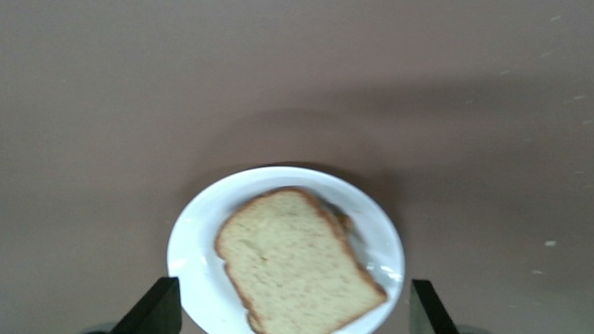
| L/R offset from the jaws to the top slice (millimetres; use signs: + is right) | -10 |
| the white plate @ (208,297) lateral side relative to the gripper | left |
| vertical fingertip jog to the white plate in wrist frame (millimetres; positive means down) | 121 |
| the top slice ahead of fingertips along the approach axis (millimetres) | 167 |
